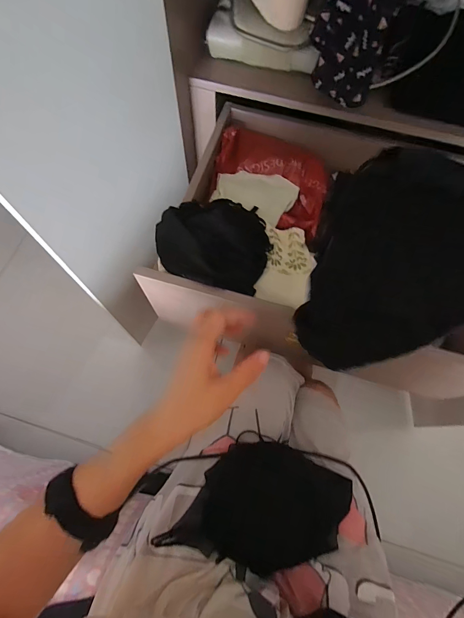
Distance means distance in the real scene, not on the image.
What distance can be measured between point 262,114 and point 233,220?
0.326 m

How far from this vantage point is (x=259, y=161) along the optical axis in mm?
674

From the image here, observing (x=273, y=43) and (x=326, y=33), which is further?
(x=273, y=43)

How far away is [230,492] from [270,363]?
0.669ft

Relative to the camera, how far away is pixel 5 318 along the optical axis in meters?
1.038

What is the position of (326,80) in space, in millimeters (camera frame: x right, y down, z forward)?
(160, -388, 534)

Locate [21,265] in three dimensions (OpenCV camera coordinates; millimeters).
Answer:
(-706, -147, 1055)

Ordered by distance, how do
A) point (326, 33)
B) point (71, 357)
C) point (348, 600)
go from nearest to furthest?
point (348, 600) < point (326, 33) < point (71, 357)

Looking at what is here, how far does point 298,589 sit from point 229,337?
0.340m

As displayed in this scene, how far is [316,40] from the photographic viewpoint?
50.5cm

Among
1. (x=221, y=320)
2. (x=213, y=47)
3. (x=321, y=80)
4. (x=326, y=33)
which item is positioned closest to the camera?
(x=221, y=320)

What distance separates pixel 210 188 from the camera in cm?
66.8

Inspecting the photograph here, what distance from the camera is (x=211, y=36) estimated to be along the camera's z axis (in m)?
0.592

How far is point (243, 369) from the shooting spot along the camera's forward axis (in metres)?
0.286

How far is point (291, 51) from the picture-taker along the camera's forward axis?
1.908ft

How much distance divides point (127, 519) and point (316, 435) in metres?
0.337

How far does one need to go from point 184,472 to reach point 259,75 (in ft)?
2.510

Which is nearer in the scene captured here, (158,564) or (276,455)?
(158,564)

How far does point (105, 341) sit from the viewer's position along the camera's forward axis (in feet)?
4.107

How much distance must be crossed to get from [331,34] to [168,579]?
30.39 inches

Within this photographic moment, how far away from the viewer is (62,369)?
3.819 ft

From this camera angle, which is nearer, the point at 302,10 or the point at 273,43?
the point at 302,10

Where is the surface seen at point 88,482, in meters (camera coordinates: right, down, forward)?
(-0.119, 0.144, 0.262)
